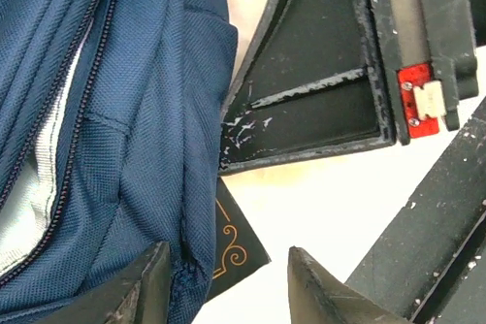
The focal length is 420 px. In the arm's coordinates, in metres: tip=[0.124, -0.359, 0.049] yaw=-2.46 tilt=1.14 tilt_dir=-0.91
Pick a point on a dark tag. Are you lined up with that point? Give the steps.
Dark tag: pixel (237, 248)
Going straight down, the gripper lands at: (224, 268)
Gap right in the picture ≈ 0.006 m
Gap up in the picture ≈ 0.008 m
Picture right, in the arm's axes = (cos(yaw), sin(yaw)) = (cos(-2.46), sin(-2.46)) = (-0.777, -0.630)
Picture up, in the arm's axes = (-sin(yaw), cos(yaw)) = (0.630, -0.777)
Move = gap right × picture right + gap up × picture up = 0.006 × (-0.777, -0.630) + 0.008 × (0.630, -0.777) = (0.000, -0.010) m
Target = tip + move = (0.124, -0.359) + (0.000, -0.010) = (0.124, -0.369) m
Distance to move = √(0.000² + (-0.010)²) = 0.010 m
Lined up (within 0.02 m)? 0.010 < 0.02, so yes
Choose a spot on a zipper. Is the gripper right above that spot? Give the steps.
Zipper: pixel (63, 164)
Going straight down, the gripper lands at: (224, 268)
Gap right in the picture ≈ -0.058 m
Gap up in the picture ≈ 0.030 m
Picture right, in the arm's axes = (cos(yaw), sin(yaw)) = (cos(-2.46), sin(-2.46)) = (-0.777, -0.630)
Picture up, in the arm's axes = (-sin(yaw), cos(yaw)) = (0.630, -0.777)
Move = gap right × picture right + gap up × picture up = -0.058 × (-0.777, -0.630) + 0.030 × (0.630, -0.777) = (0.064, 0.013) m
Target = tip + move = (0.124, -0.359) + (0.064, 0.013) = (0.188, -0.346) m
Distance to move = √(0.064² + 0.013²) = 0.065 m
Lined up (within 0.02 m)? 0.065 ≥ 0.02, so no
